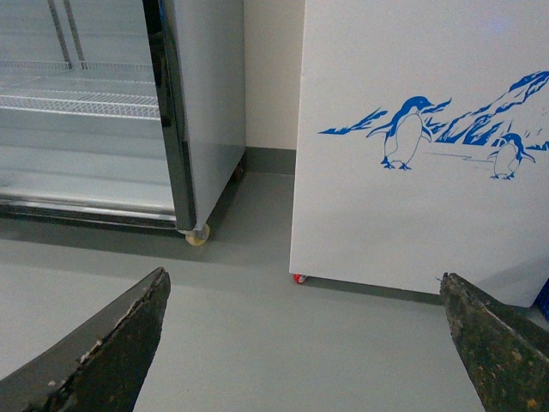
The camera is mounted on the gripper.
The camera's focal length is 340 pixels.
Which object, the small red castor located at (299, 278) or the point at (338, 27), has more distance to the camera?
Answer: The small red castor located at (299, 278) is the more distant one.
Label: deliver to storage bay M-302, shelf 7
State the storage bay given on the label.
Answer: M-302
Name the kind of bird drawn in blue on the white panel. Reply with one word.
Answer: Penguin
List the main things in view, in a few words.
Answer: Glass-fronted cabinet, white decorated cabinet, grey floor, gripper fingers
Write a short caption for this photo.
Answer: Two appliances on a grey floor
